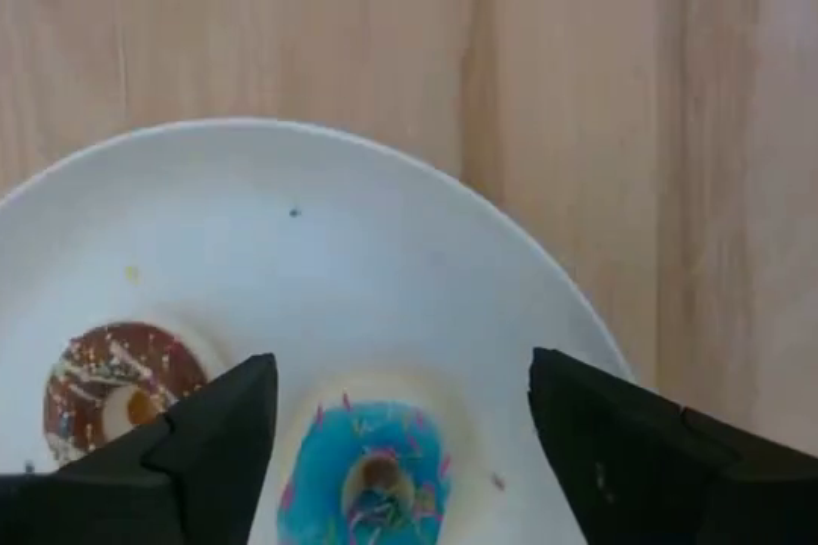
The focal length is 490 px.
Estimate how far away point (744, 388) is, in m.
0.120
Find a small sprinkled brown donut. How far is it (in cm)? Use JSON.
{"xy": [124, 385], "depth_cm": 11.7}
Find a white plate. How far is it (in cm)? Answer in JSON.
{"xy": [321, 214], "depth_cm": 12.4}
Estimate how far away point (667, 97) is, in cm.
11.7
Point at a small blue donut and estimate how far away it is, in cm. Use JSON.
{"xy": [373, 473], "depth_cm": 10.8}
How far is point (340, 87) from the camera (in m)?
0.127
